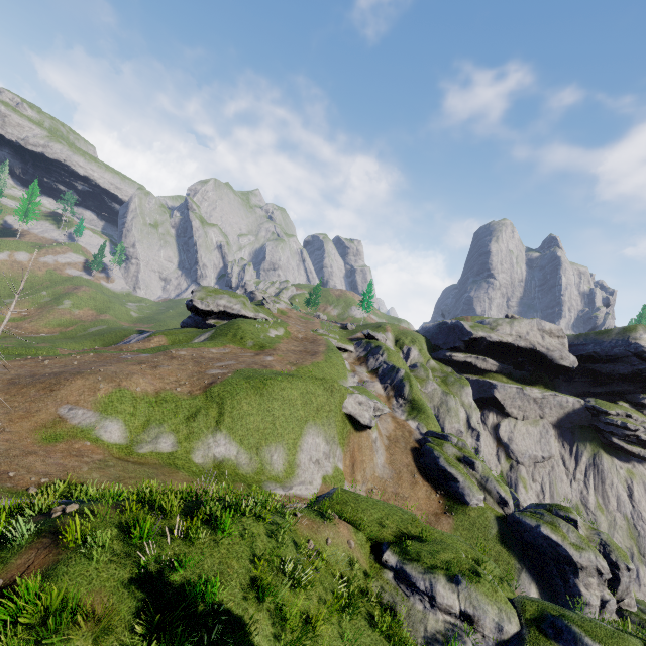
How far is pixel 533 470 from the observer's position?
52.0m

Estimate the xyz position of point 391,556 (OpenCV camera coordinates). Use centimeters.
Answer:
(284, 976, 1348)

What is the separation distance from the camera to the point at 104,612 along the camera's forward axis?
692 cm

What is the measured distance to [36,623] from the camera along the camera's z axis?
6.45 meters

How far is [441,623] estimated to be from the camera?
1202 cm

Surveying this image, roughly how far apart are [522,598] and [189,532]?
13.6 metres

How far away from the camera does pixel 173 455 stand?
65.1 ft

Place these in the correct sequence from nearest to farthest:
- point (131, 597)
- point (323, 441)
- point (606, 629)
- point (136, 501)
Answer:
point (131, 597), point (136, 501), point (606, 629), point (323, 441)

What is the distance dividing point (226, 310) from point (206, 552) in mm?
44972

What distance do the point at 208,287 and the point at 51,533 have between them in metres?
49.7

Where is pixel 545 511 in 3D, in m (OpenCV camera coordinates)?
(16.55, 14.00, 24.02)

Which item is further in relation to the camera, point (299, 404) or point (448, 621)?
point (299, 404)

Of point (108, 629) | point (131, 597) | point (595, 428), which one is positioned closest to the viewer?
point (108, 629)

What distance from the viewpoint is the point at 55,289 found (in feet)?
245

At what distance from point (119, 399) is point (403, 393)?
30.4 m

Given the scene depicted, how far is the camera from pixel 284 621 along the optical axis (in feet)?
28.1

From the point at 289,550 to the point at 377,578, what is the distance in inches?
196

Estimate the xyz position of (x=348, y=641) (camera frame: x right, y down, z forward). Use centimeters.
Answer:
(77, 954, 967)

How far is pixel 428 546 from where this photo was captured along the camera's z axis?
556 inches

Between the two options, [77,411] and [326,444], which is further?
[326,444]

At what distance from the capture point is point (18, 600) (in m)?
6.49

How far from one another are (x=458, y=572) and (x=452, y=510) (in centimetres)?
1441

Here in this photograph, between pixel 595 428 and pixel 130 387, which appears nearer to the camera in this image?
pixel 130 387
